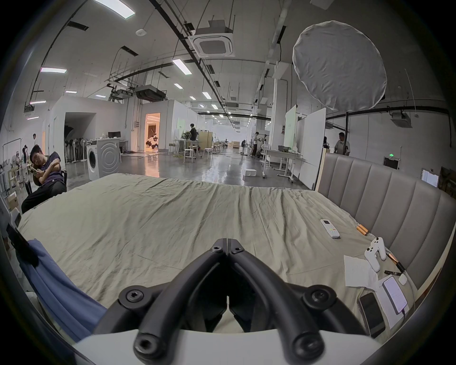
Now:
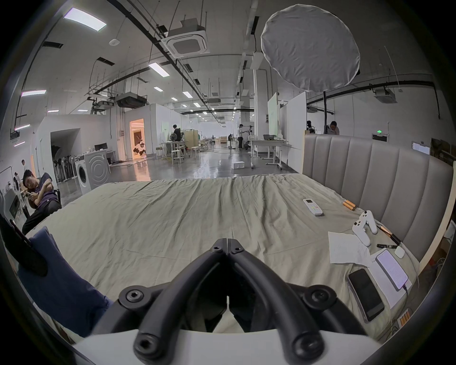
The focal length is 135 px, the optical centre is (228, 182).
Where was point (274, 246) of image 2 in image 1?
[295, 266]
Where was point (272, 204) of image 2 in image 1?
[292, 221]
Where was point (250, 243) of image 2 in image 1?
[273, 261]
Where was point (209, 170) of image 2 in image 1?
[217, 174]
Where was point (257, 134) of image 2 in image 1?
[271, 144]
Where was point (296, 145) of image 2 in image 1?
[310, 160]
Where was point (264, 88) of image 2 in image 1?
[283, 99]
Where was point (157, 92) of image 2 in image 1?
[177, 88]
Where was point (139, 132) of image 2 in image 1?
[154, 126]
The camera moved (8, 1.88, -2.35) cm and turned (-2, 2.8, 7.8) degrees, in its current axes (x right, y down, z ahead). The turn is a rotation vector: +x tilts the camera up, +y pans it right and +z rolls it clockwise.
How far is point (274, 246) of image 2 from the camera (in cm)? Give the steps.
Same point in image 1: (295, 266)
Lens distortion: too large to triangulate
Estimated depth ~ 36.4 cm
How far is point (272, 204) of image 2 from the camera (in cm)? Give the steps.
Same point in image 1: (292, 221)
Lens distortion: too large to triangulate
Estimated depth ~ 61.1 cm
